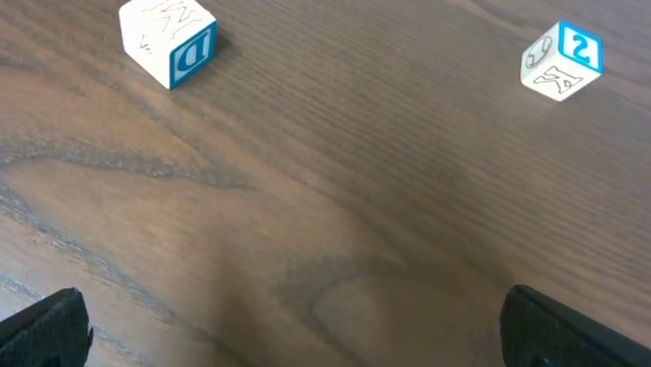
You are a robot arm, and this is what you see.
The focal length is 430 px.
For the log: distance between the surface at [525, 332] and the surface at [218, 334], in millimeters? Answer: 114 millimeters
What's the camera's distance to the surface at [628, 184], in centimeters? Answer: 26.7 centimeters
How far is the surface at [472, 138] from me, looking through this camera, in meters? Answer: 0.243 meters
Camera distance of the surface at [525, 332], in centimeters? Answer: 8.9 centimeters
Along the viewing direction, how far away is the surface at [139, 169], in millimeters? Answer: 176 millimeters
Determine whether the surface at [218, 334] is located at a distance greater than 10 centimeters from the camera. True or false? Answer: True
